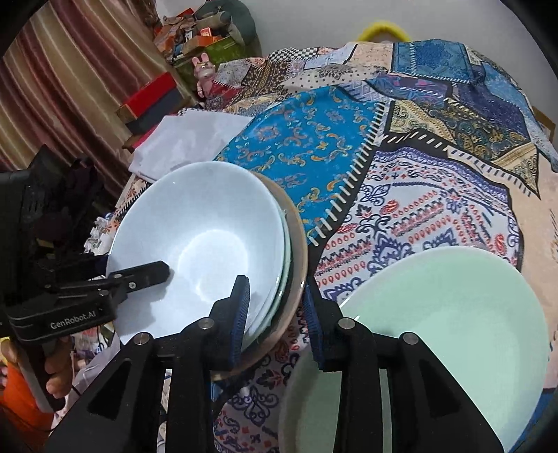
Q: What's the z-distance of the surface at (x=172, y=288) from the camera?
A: 15.9 cm, roughly.
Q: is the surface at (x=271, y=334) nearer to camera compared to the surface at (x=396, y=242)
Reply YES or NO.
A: YES
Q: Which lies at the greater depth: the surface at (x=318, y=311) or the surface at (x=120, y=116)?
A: I think the surface at (x=120, y=116).
